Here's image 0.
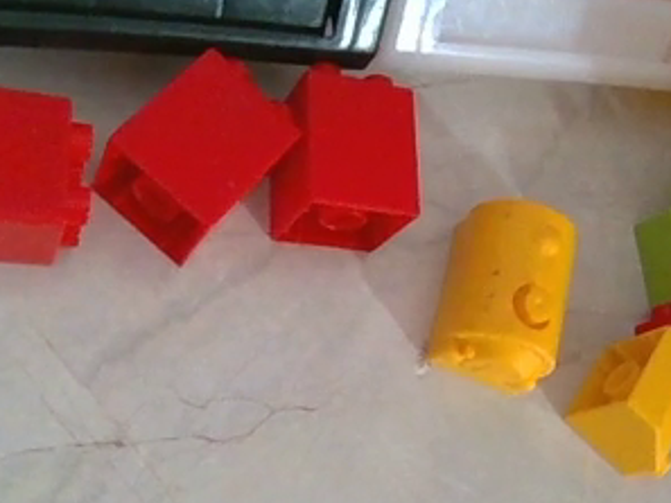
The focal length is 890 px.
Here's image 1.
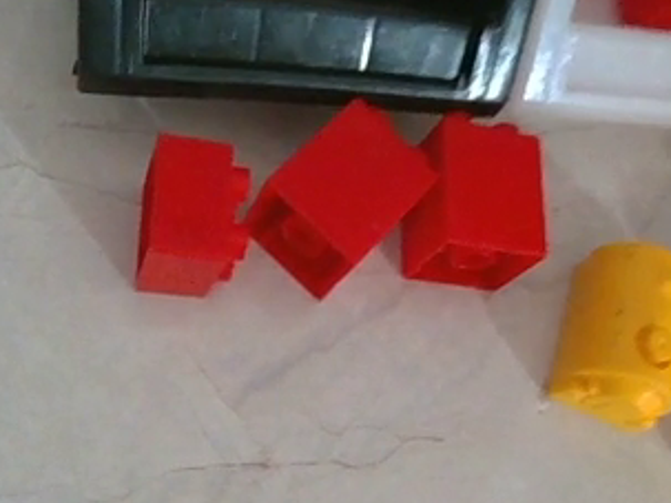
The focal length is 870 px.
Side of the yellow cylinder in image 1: right.
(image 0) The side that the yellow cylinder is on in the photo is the right.
